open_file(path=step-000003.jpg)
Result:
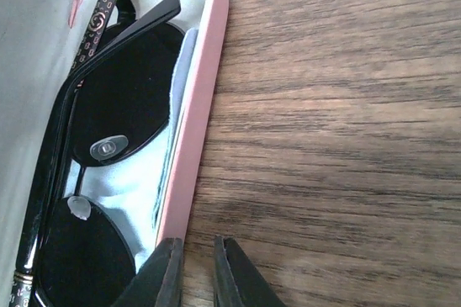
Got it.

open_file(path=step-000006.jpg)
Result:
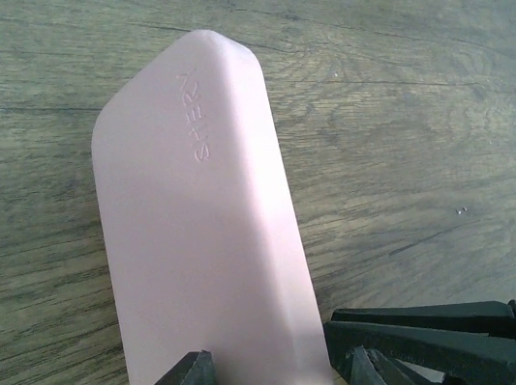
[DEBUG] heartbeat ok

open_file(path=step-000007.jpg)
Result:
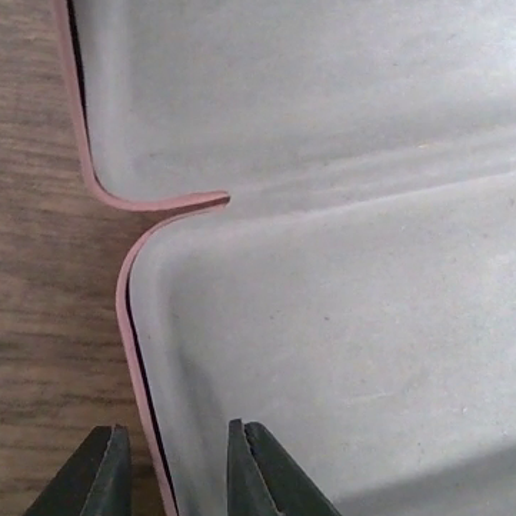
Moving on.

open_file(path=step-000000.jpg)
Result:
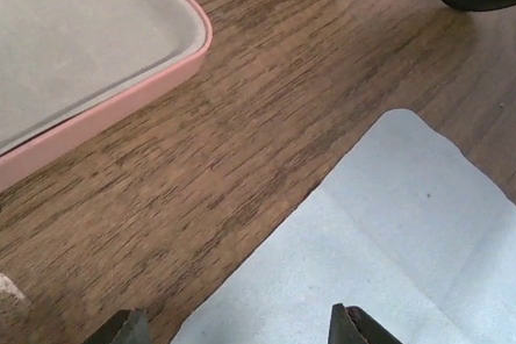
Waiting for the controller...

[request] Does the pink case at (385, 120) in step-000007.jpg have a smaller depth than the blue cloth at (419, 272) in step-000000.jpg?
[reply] Yes.
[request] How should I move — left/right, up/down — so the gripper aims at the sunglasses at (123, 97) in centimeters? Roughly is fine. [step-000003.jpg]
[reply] Left 3 cm and up 3 cm.
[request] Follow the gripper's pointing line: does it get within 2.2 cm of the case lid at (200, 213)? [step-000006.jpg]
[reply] No.
